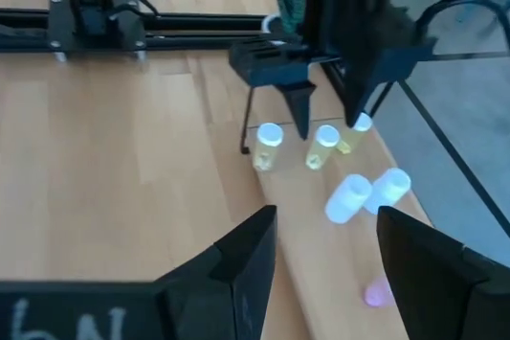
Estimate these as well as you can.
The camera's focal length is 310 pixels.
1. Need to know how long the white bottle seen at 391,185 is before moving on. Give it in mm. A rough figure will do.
64 mm
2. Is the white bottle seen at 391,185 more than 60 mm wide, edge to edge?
no
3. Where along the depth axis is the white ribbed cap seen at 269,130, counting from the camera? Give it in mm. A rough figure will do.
335 mm
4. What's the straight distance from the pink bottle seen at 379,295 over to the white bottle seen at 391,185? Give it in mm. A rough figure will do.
114 mm
